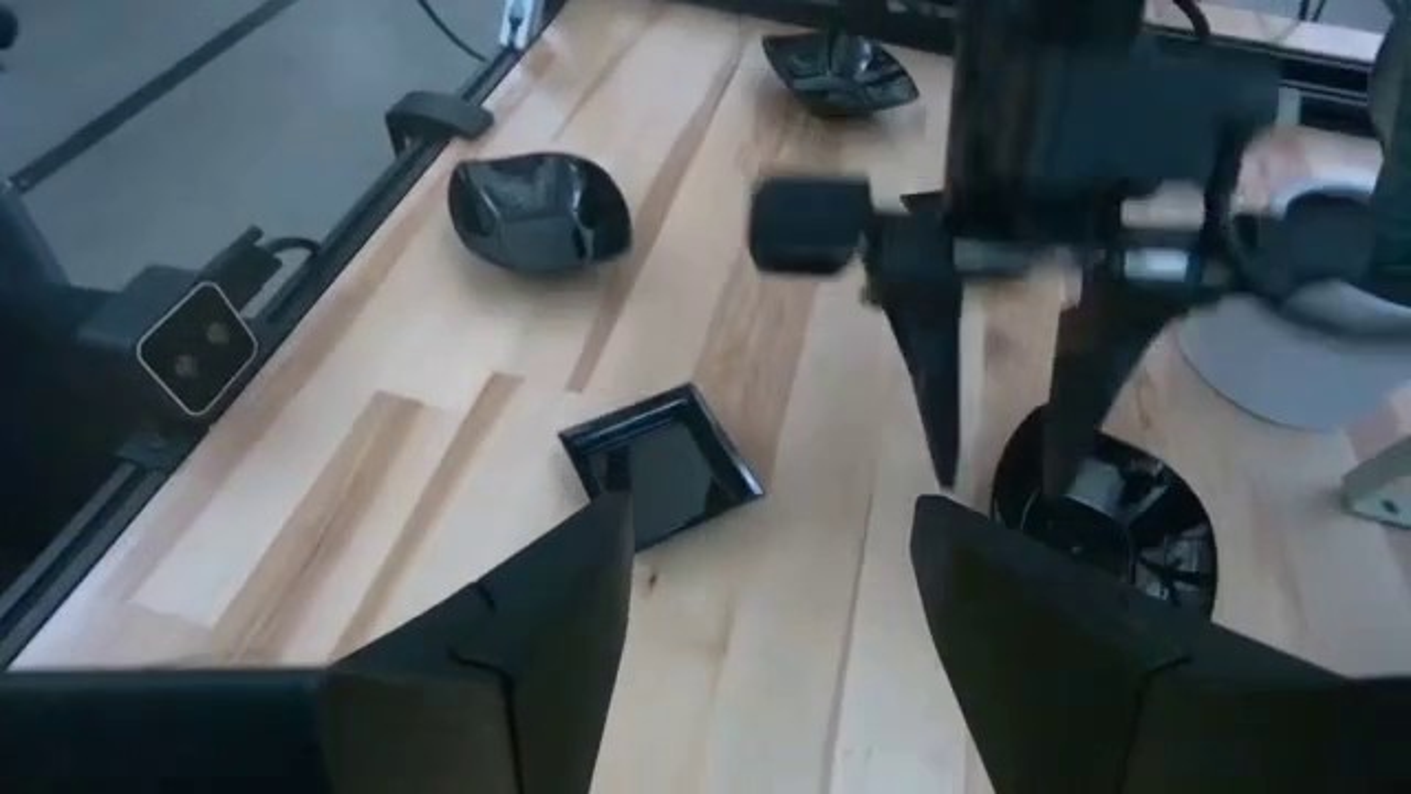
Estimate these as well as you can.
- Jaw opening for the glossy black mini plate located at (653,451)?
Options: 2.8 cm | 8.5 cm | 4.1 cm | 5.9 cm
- 5.9 cm
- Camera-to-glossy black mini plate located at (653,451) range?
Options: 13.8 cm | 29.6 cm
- 29.6 cm
